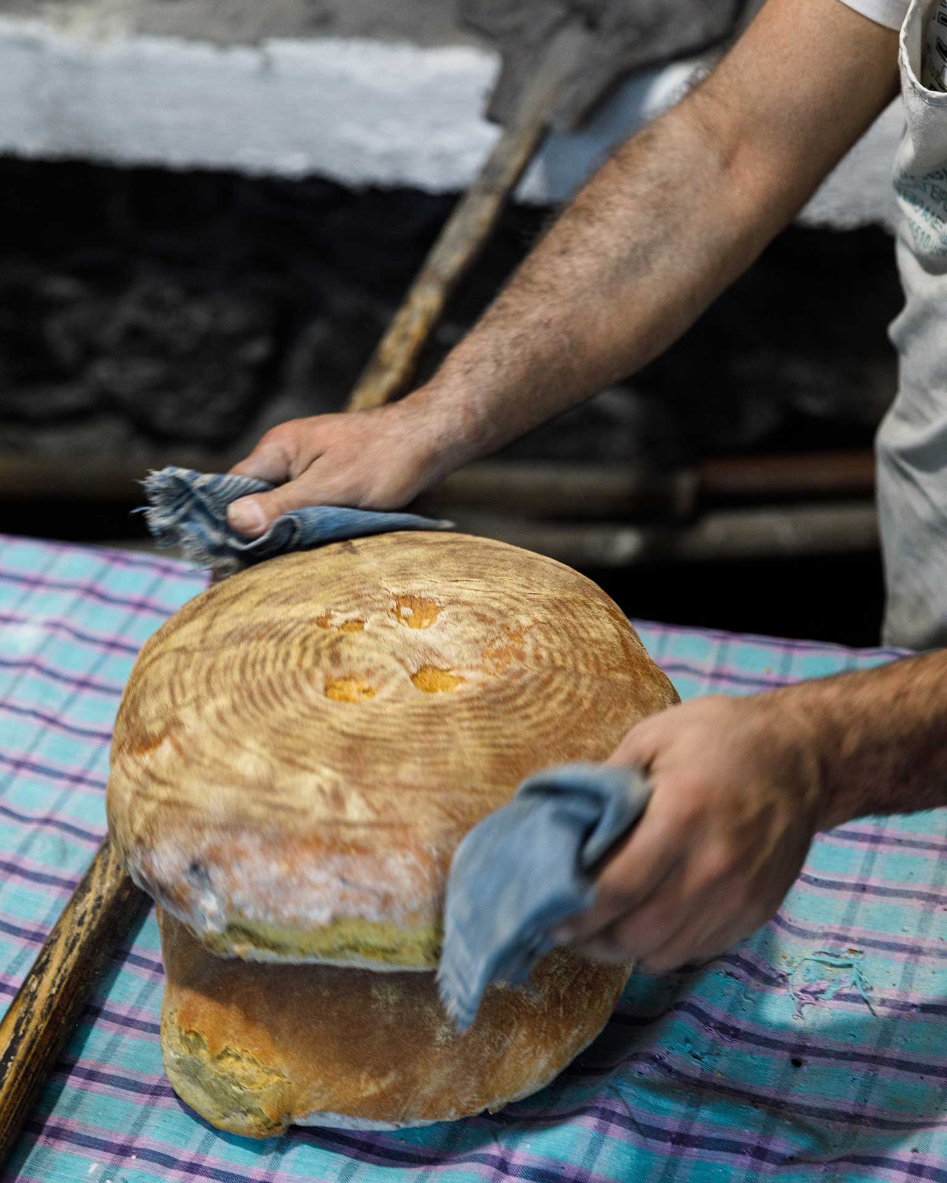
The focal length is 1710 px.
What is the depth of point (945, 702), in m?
0.862
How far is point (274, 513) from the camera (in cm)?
102.9
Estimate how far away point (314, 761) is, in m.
0.870
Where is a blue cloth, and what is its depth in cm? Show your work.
Pixel: (225, 548)
Endpoints: (145, 512), (445, 529)
Span in pixels = √((445 - 145)² + (529 - 512)²) = 300 px
Physical span ≈ 18.0 cm
Depth = focal length · physical span / span in pixels = 1710 · 18.0 / 300 = 102.6 cm
